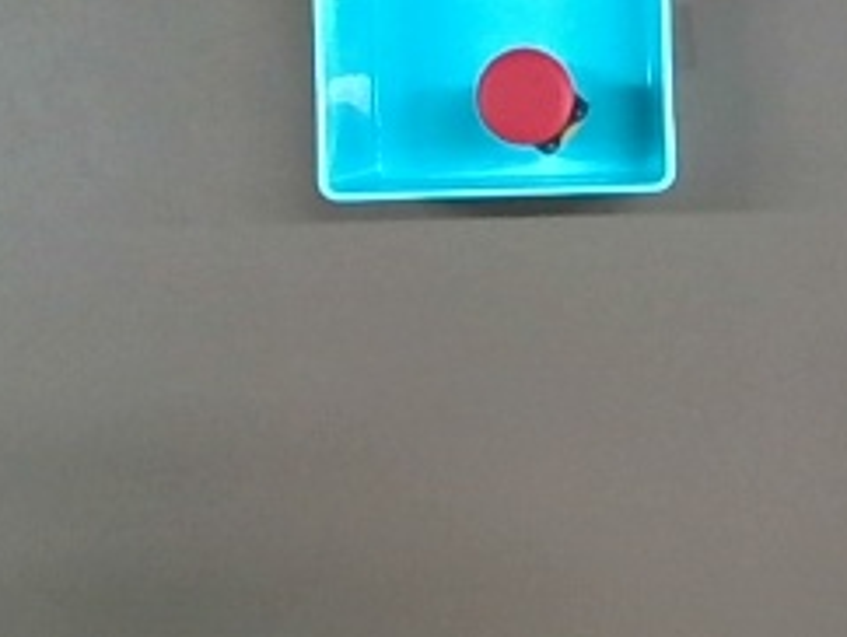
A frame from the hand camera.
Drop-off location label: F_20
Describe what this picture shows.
A bright cyan bin, cut off by the top edge of the photo, sits on a plain grey-brown surface and contains a round red-topped object with small dark parts at its side.
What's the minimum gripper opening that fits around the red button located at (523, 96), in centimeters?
About 4.3 cm across.
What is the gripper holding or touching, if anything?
No gripper is visible in the photo, and nothing is seen being held or touched by one.
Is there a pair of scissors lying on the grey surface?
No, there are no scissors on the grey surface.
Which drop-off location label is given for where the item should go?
F_20
